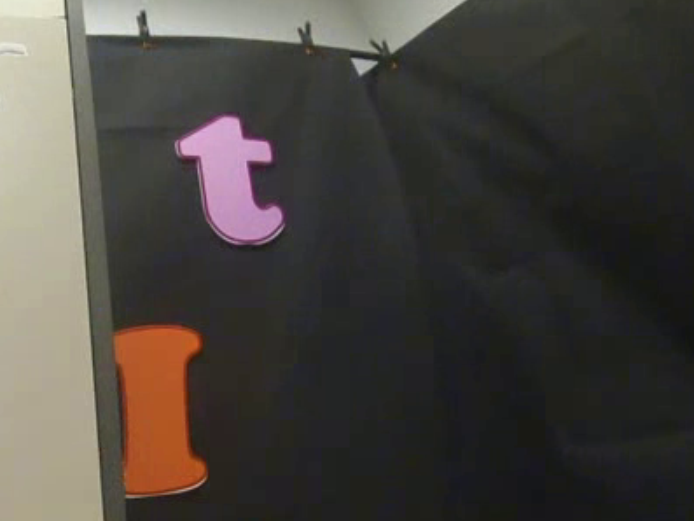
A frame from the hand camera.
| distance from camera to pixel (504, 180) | 41.5 in |
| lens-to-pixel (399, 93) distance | 49.6 in |
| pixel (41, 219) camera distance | 15.4 in |
